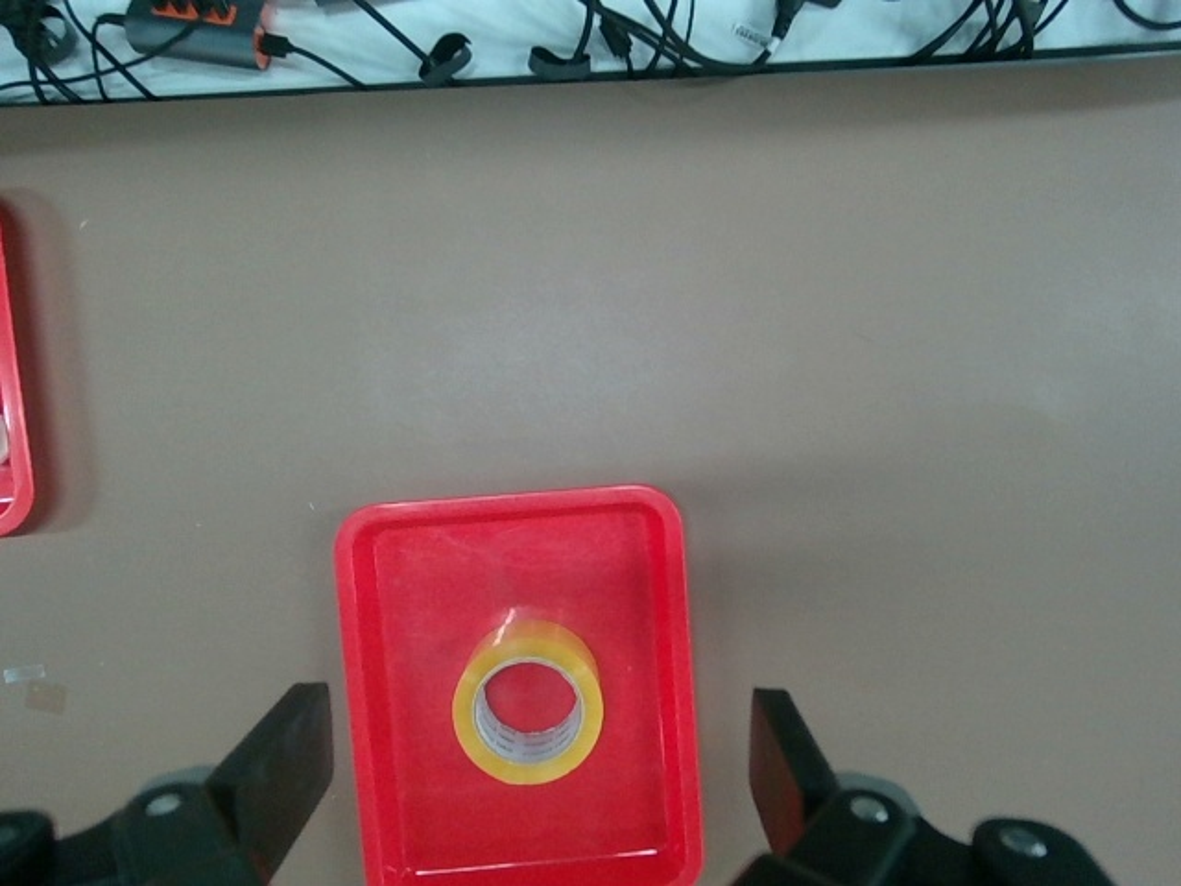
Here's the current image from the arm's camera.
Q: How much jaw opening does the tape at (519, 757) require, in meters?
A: A grasp on the tape at (519, 757) requires a jaw opening of about 0.111 m.
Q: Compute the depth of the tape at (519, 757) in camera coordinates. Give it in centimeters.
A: The estimated depth of the tape at (519, 757) from the camera is 53.4 cm.
